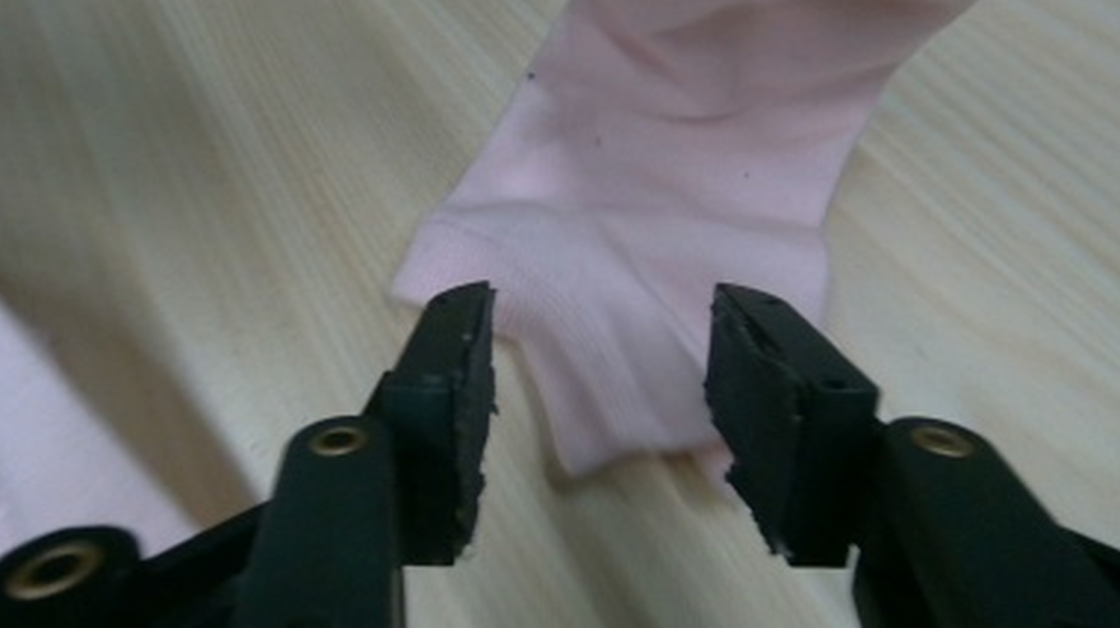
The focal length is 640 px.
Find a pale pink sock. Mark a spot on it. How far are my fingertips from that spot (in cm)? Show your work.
Where the fingertips would meet: pixel (597, 331), depth ≈ 11.2 cm
Pale pink sock: pixel (646, 187), depth ≈ 14.5 cm
Forward = object depth − fingertip depth = 14.5 − 11.2 = 3.3 cm
Right of the fingertips ≈ 1.4 cm
Down from the fingertips ≈ -3.1 cm
Distance = √(forward² + right² + down²) = √(3.3² + 1.4² + (-3.1)²) = 4.7 cm
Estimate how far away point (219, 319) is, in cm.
14.2
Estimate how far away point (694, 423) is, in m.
0.12
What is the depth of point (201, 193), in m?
0.16
